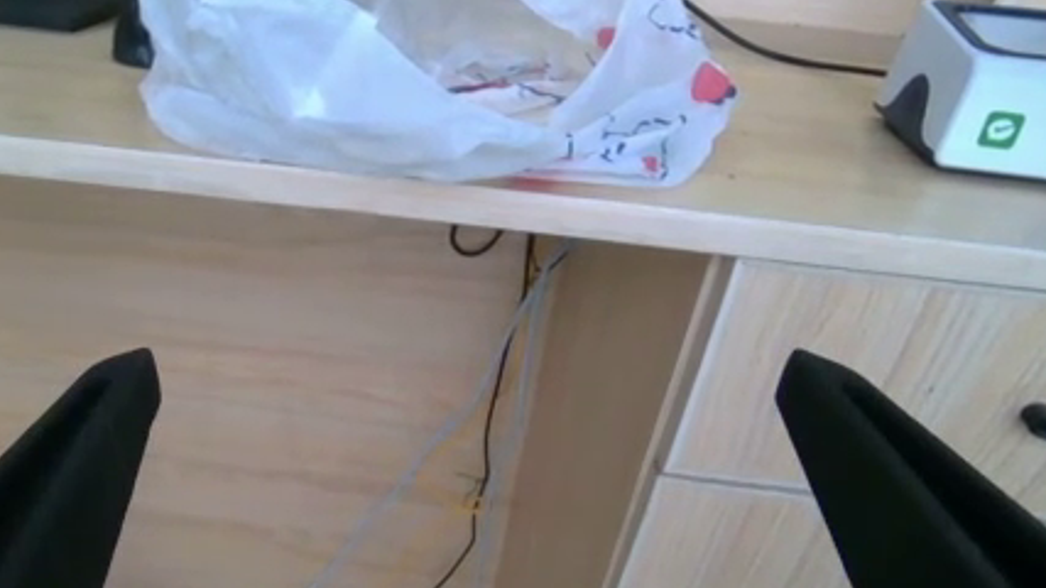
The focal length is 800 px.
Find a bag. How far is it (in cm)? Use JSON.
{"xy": [496, 62], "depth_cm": 49.6}
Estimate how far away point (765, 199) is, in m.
0.362
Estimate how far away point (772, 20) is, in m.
0.737
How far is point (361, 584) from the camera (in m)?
1.214
